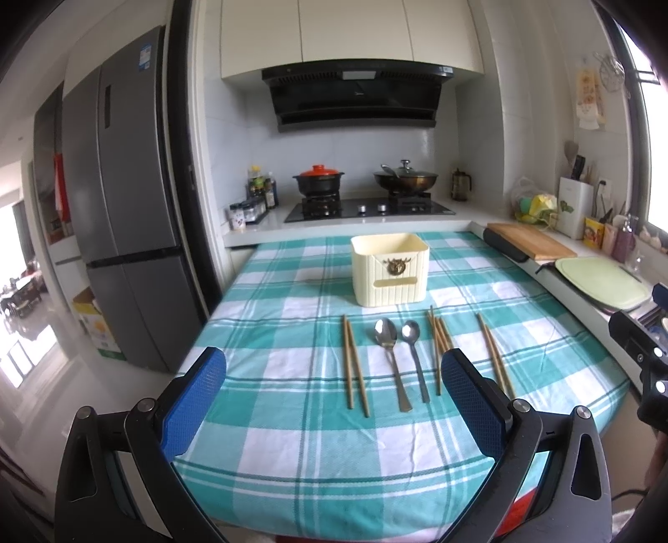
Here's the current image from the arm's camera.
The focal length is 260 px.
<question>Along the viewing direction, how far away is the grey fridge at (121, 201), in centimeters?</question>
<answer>The depth is 84.7 cm.</answer>
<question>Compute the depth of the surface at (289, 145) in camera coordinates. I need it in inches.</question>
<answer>It's 53.3 in away.</answer>
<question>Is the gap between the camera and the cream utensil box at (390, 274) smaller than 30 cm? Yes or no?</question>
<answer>No</answer>
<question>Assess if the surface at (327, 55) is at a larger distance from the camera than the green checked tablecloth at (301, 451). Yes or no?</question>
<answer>Yes</answer>
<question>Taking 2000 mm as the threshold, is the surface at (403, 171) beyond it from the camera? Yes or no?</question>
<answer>No</answer>
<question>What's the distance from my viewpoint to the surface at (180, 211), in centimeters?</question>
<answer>The camera is 87.1 cm from the surface at (180, 211).</answer>
